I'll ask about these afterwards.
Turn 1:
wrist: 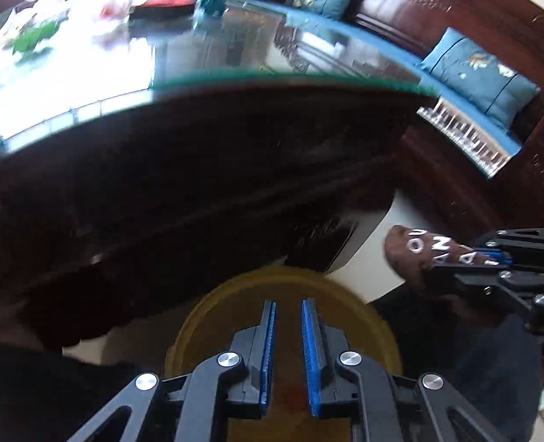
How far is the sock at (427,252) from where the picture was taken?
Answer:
approx. 13 centimeters
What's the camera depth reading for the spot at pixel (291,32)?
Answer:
approx. 29 centimeters
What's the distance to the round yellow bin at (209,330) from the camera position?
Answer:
approx. 31 centimeters
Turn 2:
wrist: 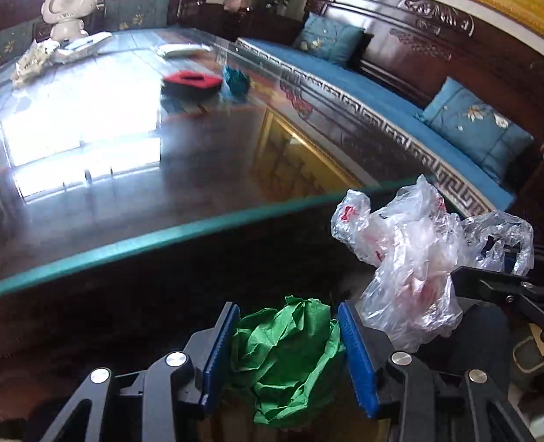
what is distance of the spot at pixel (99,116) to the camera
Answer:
approx. 26 centimeters
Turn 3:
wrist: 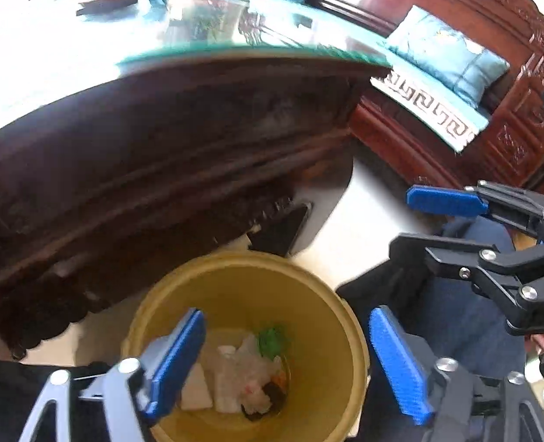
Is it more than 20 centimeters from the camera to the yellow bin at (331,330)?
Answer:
yes
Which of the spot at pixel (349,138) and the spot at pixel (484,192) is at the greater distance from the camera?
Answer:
the spot at pixel (349,138)
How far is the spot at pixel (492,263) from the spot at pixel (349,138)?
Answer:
approx. 36 centimeters
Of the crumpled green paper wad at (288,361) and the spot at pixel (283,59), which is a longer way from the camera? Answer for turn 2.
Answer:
the spot at pixel (283,59)
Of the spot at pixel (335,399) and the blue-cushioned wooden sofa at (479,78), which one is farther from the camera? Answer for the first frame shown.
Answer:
the blue-cushioned wooden sofa at (479,78)
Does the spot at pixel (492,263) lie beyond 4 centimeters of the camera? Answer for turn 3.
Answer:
yes
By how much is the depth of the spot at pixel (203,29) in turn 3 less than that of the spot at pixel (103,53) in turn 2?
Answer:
31 centimeters
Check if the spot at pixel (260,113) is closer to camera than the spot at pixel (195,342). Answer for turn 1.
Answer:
yes
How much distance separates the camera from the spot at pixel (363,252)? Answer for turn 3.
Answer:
approx. 69 centimeters
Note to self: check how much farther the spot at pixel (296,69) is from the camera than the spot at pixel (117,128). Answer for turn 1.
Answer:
approx. 5 centimeters
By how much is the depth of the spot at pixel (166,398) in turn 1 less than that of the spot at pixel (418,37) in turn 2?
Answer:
99 centimeters
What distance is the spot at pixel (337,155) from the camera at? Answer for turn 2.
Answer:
approx. 30 centimeters
